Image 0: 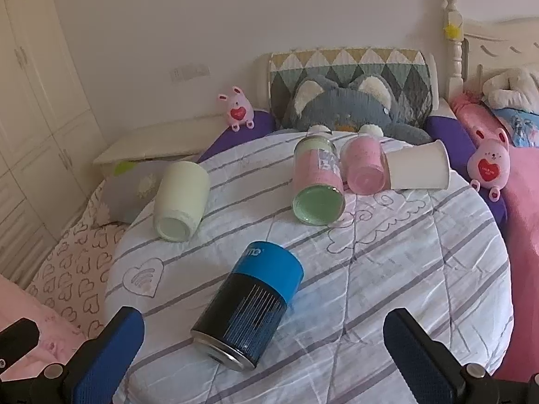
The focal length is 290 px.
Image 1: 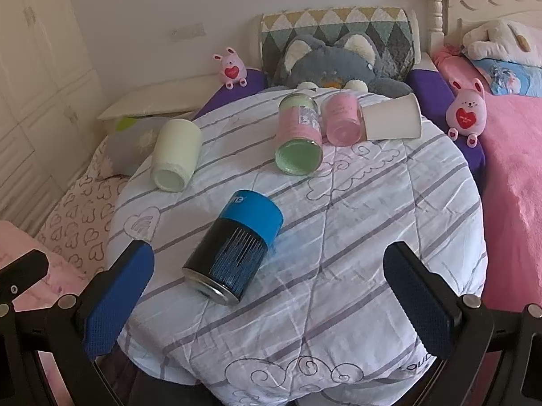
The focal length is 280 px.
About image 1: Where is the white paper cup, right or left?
Left.
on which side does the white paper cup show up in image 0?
Right.
